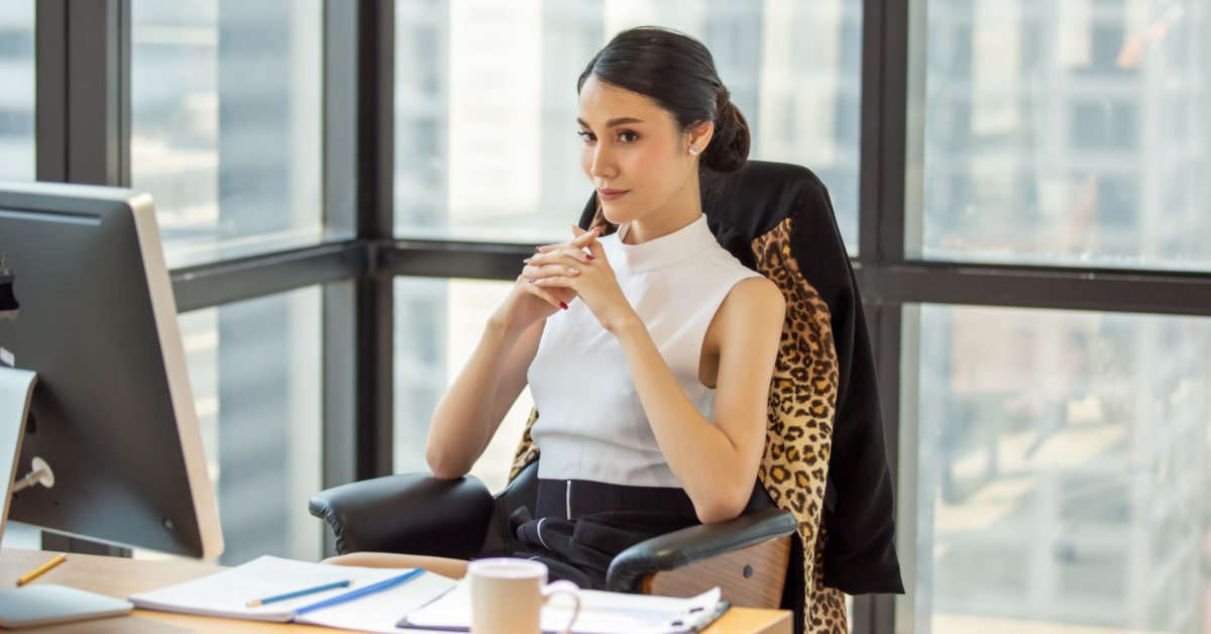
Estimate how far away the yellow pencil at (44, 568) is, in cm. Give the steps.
Opposite edges: (16, 585), (66, 555)
True size parallel to the image plane ≈ 5.7 cm
Size in the image = √((66 - 16)² + (585 - 555)²) = 58 px
Focal length ≈ 2730 px
Distance from the camera = focal length × true size / size in the image = 2730 × 5.7 / 58 = 268.3 cm
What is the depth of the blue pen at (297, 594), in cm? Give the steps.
Opposite edges: (246, 605), (350, 581)
True size parallel to the image plane ≈ 10.2 cm
Size in the image = √((350 - 246)² + (605 - 581)²) = 107 px
Distance from the camera = focal length × true size / size in the image = 2730 × 10.2 / 107 = 260.2 cm
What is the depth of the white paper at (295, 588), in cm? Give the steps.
Opposite edges: (130, 599), (423, 572)
True size parallel to the image plane ≈ 28.5 cm
Size in the image = √((423 - 130)² + (599 - 572)²) = 294 px
Distance from the camera = focal length × true size / size in the image = 2730 × 28.5 / 294 = 264.6 cm
